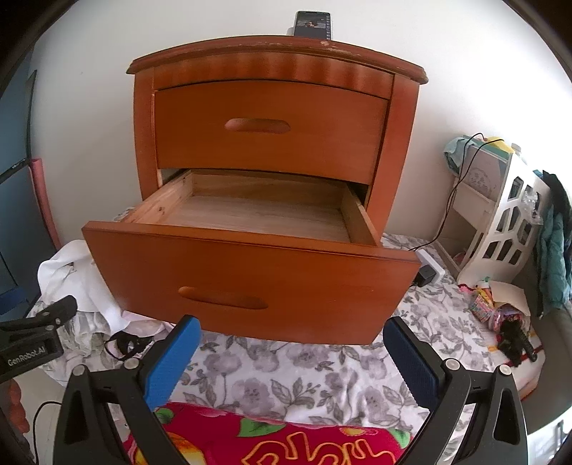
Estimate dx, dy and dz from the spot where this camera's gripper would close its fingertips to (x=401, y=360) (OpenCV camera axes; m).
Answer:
(0.051, 0.015, -0.045)

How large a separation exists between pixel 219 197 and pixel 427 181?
67.4 cm

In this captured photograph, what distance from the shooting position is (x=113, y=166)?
67.6 centimetres

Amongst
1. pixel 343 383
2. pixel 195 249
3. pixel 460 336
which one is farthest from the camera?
pixel 460 336

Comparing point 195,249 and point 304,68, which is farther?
point 304,68

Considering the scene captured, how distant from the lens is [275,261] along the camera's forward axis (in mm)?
187

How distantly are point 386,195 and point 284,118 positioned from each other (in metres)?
0.206

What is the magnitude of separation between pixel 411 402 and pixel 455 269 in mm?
522

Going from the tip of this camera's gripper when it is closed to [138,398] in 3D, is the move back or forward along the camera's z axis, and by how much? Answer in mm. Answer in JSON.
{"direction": "back", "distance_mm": 83}

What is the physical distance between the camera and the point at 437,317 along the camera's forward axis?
45.4cm

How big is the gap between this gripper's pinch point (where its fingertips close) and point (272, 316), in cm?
10.9

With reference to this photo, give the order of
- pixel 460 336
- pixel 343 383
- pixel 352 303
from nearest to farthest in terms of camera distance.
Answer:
pixel 352 303 → pixel 343 383 → pixel 460 336

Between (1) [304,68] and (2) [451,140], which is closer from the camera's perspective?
(1) [304,68]

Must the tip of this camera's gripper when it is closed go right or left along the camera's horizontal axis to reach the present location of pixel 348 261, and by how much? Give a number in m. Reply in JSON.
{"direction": "right", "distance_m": 0.049}

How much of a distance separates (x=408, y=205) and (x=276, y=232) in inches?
22.32

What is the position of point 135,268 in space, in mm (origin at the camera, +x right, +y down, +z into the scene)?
(-174, 19, 203)

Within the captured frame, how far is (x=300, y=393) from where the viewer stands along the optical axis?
309 millimetres

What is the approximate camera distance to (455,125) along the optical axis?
0.497 m

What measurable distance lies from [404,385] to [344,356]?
0.137 metres

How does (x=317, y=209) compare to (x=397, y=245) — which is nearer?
(x=317, y=209)

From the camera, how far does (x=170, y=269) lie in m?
0.199

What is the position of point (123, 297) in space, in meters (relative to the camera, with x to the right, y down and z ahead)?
(-0.230, 0.063, 0.237)

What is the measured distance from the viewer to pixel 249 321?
238mm

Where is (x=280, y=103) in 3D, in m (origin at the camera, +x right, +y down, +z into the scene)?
(-0.014, -0.215, 0.267)

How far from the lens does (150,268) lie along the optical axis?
0.658ft

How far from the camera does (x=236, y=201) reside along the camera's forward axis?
45.7 centimetres
